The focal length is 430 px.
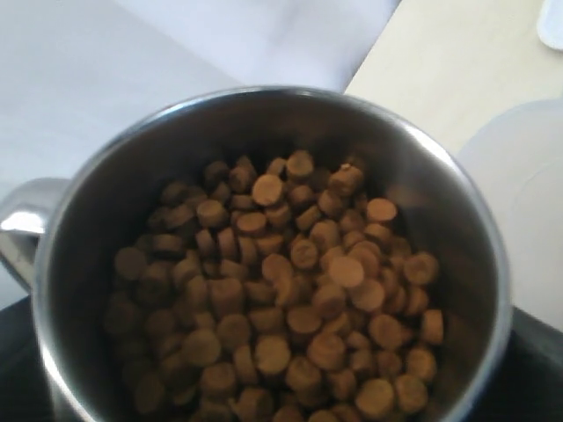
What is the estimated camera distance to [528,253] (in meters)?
0.139

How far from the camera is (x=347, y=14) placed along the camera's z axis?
18.78 inches

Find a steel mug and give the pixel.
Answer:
(273, 256)

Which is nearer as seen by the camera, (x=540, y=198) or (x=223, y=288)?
(x=223, y=288)

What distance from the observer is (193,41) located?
16.68 inches

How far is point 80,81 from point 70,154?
0.239 feet

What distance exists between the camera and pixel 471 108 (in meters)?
0.377

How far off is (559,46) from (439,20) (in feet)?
0.470

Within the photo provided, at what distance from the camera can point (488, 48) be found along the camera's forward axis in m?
0.386

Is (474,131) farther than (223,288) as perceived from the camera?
Yes

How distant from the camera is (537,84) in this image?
0.336 meters

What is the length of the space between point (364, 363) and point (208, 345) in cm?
2.5

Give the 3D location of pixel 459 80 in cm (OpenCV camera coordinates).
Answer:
(16.4, -10.1, 39.9)

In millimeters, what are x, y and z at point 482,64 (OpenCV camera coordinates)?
(178, -112, 385)

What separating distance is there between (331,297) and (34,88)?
400 mm

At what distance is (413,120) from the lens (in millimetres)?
427

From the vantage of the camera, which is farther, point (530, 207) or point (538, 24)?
point (538, 24)

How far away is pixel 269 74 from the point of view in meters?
0.470
